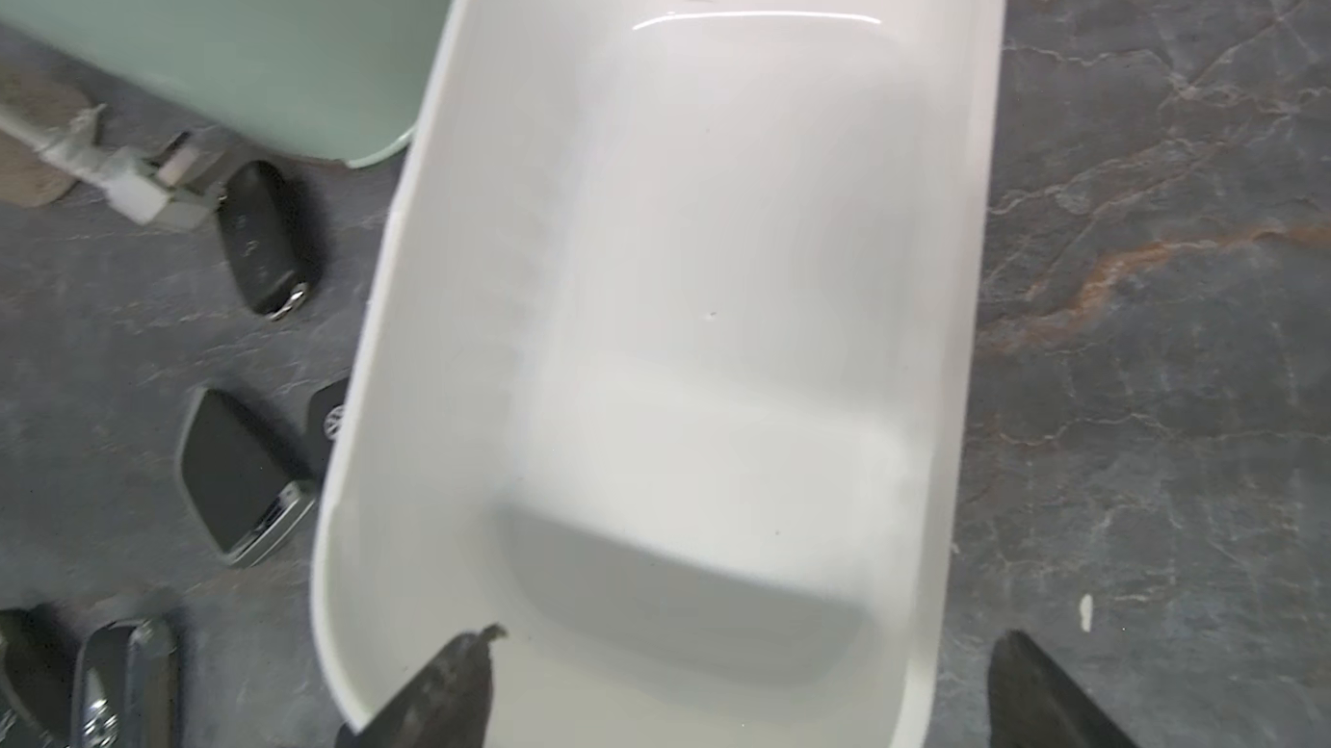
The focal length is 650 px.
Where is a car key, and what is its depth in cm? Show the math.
Pixel: (262, 219)
Edge pixels: (242, 166), (289, 313)
Size in pixels = sqrt((289 - 242)^2 + (313 - 166)^2) = 154 px
Physical size ≈ 6.7 cm
Distance from the camera = focal length * physical size / size in pixels = 650 * 6.7 / 154 = 28.3 cm
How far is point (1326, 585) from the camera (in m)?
0.170
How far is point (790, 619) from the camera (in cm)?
19.9
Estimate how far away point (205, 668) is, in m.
0.256
